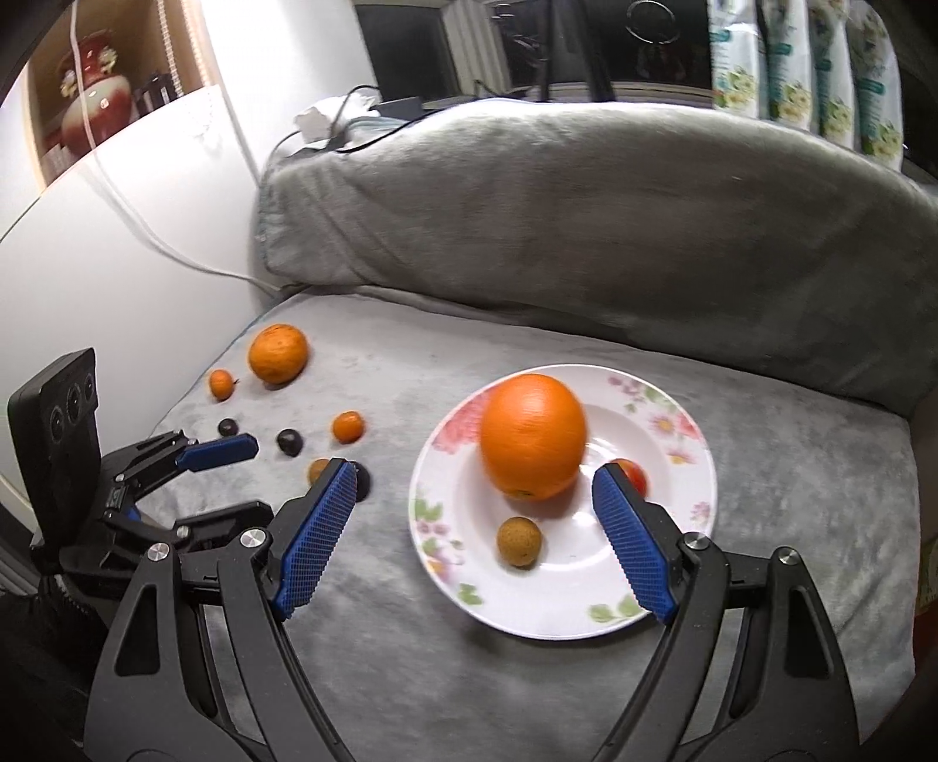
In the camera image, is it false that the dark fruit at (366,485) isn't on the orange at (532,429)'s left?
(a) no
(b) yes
(b)
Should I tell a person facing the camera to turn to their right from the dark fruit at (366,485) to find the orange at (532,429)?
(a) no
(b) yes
(a)
